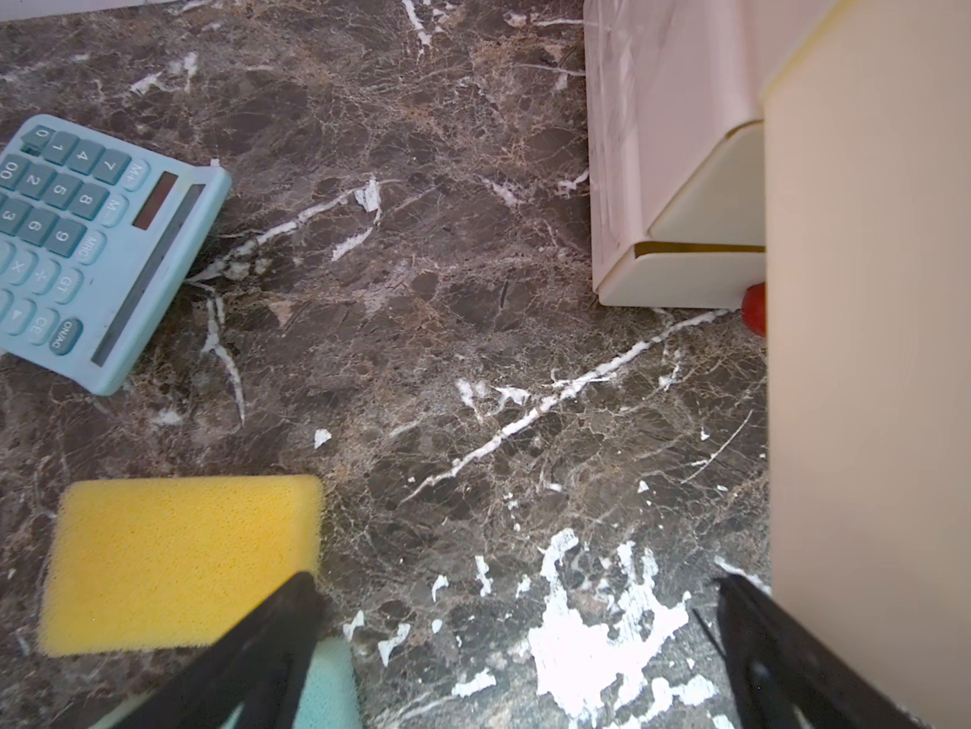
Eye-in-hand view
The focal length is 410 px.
fingertip offset to the calculator seen at (78, 229): left: 23.1 centimetres, then up: 5.0 centimetres, then forward: 16.0 centimetres
claw tip to the yellow sponge seen at (172, 553) distance: 19.0 centimetres
